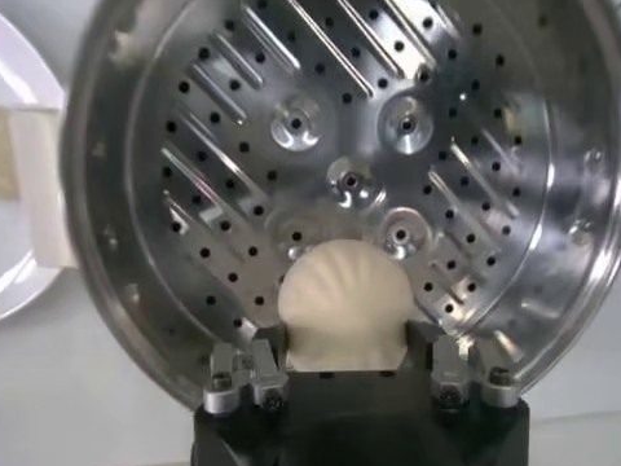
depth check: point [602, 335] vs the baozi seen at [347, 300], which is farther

Point [602, 335]

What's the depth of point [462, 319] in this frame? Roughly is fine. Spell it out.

Three hundred two millimetres

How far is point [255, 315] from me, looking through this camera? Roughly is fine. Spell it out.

Two hundred ninety-seven millimetres

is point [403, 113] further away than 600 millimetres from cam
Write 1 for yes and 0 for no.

0

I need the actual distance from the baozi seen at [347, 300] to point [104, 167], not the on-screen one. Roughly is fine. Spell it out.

One hundred forty-nine millimetres

